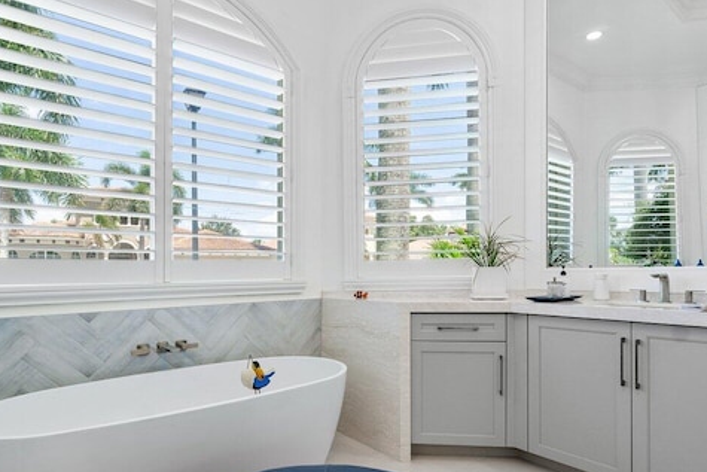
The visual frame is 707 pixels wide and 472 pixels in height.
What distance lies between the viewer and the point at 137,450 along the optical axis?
1.60 metres

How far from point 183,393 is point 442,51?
8.63 ft

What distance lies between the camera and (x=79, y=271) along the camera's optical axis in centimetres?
228

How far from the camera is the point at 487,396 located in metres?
2.57

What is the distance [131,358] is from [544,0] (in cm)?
327

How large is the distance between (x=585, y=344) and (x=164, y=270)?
2.21m

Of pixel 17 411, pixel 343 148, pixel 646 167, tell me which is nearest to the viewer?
pixel 17 411

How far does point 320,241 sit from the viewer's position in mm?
3254

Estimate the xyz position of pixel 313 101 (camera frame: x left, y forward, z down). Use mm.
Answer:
(278, 3278, -921)

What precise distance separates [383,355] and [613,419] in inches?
46.2

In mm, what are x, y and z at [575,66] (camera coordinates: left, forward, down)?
(-1392, 3007, -1061)

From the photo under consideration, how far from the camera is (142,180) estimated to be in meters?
2.46

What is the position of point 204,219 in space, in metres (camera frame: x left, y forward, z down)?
(0.86, 2.70, -0.09)

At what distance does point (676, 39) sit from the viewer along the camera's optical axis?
8.75 ft

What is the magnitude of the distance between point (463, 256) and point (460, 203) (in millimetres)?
352

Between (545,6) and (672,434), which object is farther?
(545,6)

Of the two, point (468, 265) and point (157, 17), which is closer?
point (157, 17)

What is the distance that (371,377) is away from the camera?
2.75 m

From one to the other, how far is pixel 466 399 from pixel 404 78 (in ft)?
6.85

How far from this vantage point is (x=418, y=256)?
314 centimetres

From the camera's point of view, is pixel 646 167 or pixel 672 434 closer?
pixel 672 434

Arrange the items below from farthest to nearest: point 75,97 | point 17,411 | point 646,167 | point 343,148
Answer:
point 343,148, point 646,167, point 75,97, point 17,411

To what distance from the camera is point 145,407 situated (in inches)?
89.4
